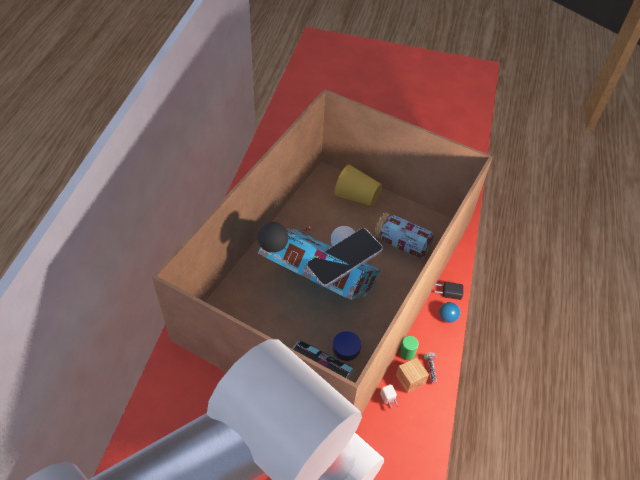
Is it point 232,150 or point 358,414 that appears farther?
point 232,150

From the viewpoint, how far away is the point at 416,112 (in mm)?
1728

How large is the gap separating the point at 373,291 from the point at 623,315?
47.17 inches

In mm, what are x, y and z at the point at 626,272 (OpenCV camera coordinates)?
(1078, 114, 2248)

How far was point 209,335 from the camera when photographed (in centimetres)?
114.6

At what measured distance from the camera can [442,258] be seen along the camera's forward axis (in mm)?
1287

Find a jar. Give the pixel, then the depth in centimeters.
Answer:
(404, 235), 138.4 centimeters

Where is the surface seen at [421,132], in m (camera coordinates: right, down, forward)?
(0.216, -0.229, 1.362)

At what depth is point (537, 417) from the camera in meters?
1.90

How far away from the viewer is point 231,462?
0.61m

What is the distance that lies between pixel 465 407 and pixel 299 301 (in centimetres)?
83.5

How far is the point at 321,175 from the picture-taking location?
5.130ft

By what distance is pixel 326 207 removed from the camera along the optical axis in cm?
150.0

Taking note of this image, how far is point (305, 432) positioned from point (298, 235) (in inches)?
29.90

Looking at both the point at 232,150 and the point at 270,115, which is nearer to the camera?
the point at 270,115

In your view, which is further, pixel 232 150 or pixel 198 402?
pixel 232 150

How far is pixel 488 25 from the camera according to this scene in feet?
10.37

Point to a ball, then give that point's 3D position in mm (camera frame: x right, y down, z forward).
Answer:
(272, 237), at (-89, -5, 1195)

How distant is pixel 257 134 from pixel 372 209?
0.38m
